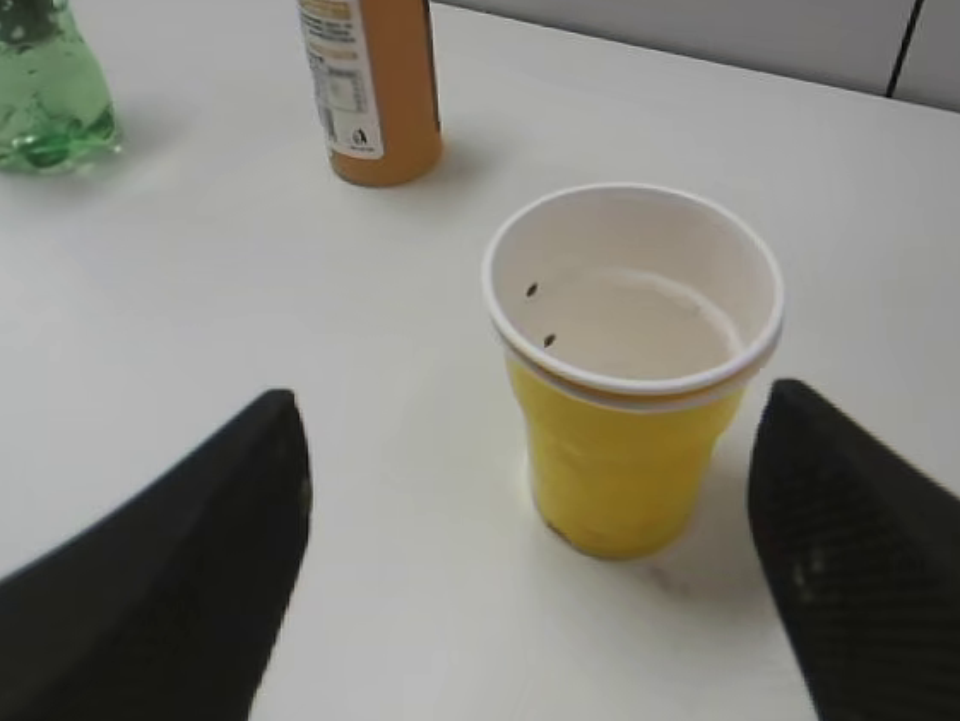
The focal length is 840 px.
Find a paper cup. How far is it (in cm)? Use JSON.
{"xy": [634, 297], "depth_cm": 23.4}
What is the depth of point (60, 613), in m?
0.067
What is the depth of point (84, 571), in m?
0.074
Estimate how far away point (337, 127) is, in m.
0.342
